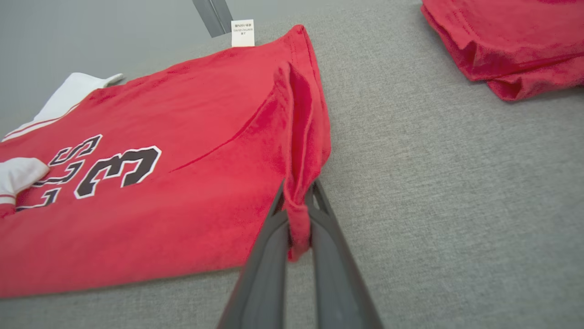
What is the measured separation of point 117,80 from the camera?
0.956ft

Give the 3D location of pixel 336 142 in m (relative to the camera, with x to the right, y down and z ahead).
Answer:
(0.034, -0.014, 0.162)

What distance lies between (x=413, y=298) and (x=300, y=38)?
0.236 meters

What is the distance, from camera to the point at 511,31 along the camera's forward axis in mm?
152

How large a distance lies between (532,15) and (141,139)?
324 mm

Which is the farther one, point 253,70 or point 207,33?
point 207,33

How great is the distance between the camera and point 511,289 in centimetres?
10.1

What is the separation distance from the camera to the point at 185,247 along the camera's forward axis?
0.136 m

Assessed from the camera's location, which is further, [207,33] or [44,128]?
[207,33]

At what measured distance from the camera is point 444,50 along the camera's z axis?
0.191 metres

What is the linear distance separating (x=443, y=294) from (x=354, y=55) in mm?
198

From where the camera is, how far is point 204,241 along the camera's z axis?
136mm

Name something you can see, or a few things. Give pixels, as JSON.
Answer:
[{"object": "garment", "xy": [299, 219]}]

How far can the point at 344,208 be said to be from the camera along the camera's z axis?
0.137m

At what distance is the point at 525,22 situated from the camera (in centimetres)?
14.9

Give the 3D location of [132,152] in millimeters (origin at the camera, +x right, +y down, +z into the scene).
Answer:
(-134, -8, 191)

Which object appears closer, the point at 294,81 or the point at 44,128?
the point at 294,81

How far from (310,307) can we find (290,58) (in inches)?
7.99
